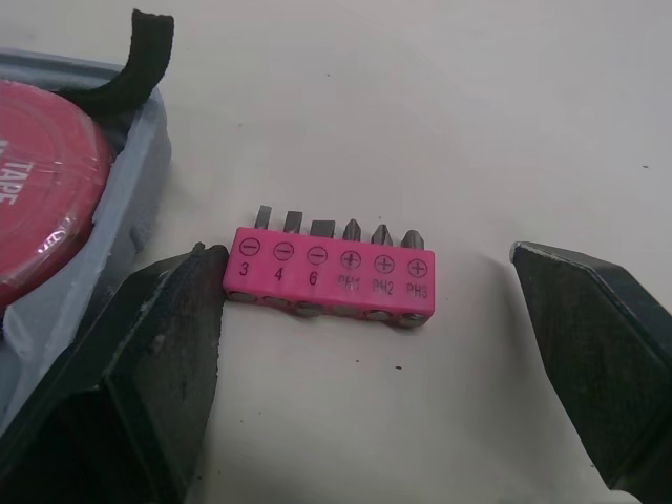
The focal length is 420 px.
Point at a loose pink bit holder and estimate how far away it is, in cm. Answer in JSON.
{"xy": [334, 279], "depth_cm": 9.2}
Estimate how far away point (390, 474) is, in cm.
8.1
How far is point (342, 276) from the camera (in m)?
0.092
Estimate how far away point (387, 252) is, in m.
0.096
